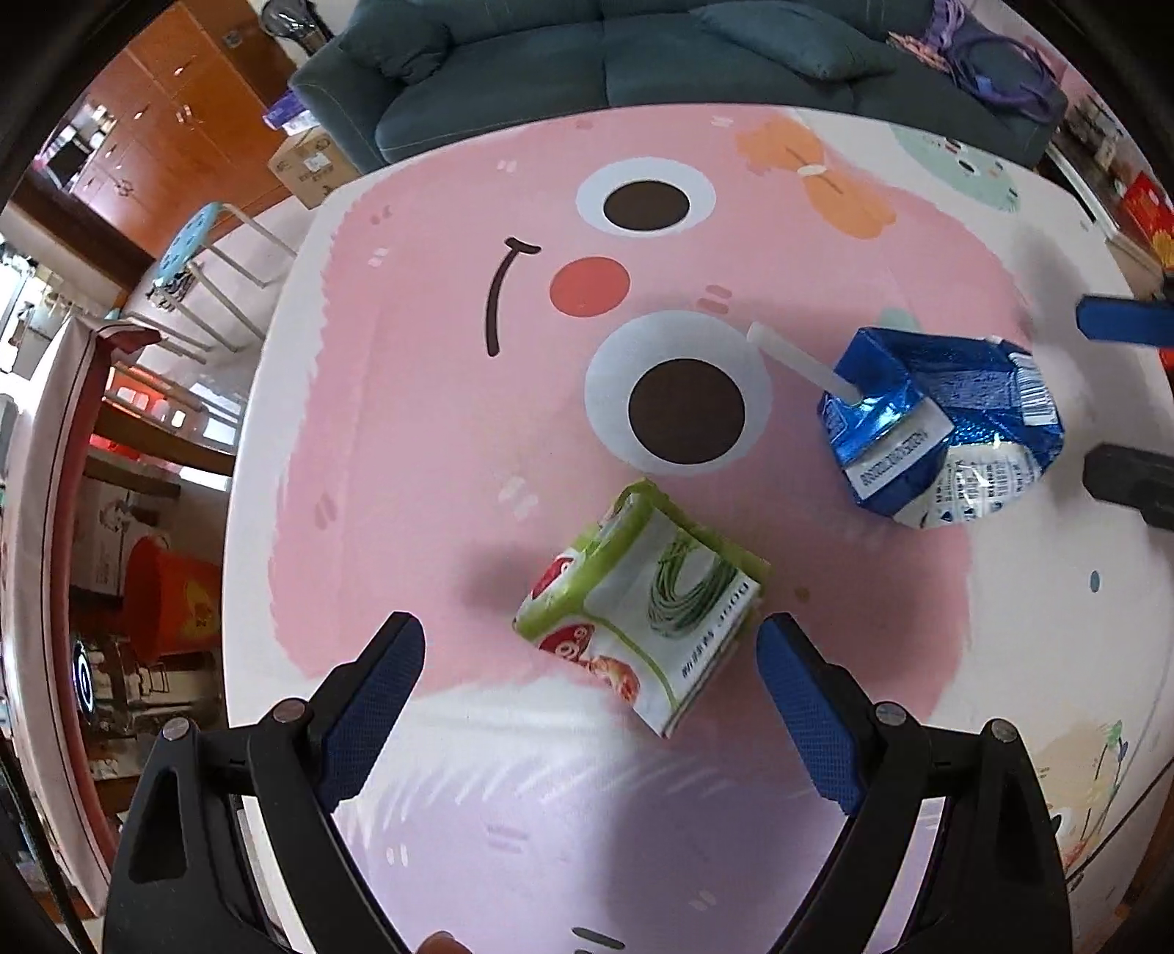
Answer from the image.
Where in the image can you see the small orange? not found
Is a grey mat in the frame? nope
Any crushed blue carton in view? yep
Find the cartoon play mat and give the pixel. (412, 441)
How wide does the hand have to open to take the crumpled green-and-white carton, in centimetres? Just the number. 5.5
